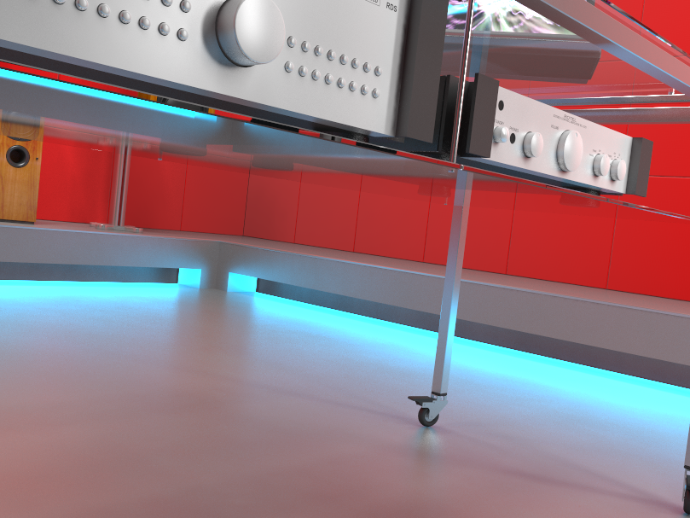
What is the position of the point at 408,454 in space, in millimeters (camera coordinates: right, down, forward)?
(119, 364, 1412)

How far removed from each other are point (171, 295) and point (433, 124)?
9.42 feet

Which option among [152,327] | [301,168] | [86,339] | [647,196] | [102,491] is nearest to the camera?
[301,168]

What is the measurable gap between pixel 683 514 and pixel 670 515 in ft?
0.09

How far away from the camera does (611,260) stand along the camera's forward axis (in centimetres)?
331

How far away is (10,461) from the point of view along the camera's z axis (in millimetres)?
1138

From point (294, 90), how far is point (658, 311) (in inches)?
82.2

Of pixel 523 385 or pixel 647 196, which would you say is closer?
pixel 523 385

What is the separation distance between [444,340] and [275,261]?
2.06 meters

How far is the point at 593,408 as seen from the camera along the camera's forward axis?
2.01 metres

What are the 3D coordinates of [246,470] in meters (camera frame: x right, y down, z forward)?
(-0.16, 0.34, 1.22)

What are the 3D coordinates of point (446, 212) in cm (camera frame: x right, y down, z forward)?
(52, -24, 391)

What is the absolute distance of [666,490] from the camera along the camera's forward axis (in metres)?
1.38

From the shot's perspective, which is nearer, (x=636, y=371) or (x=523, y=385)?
(x=523, y=385)

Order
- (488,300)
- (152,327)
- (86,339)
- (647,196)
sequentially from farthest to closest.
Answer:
(647,196), (488,300), (152,327), (86,339)

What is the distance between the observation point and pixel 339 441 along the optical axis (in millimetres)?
1442

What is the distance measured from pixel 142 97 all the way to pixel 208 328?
7.29 feet

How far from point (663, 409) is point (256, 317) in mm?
1549

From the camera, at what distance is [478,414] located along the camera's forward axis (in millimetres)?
1797

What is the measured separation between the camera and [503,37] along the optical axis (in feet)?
3.34

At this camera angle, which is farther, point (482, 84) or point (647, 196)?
point (647, 196)

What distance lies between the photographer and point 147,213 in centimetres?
446

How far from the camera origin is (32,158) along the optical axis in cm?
338
